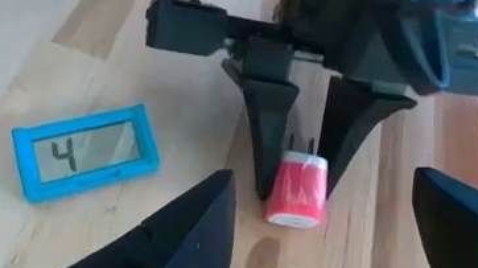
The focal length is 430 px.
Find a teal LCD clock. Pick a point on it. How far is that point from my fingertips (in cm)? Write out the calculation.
Where the fingertips would meet: pixel (333, 182), depth ≈ 10.9 cm
Teal LCD clock: pixel (79, 155), depth ≈ 21.0 cm
Forward = object depth − fingertip depth = 21.0 − 10.9 = 10.1 cm
Right of the fingertips ≈ -11.5 cm
Down from the fingertips ≈ 0.4 cm
Distance = √(forward² + right² + down²) = √(10.1² + (-11.5)² + 0.4²) = 15.3 cm
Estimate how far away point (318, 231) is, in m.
0.25
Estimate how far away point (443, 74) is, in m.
0.16
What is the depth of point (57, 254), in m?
0.20
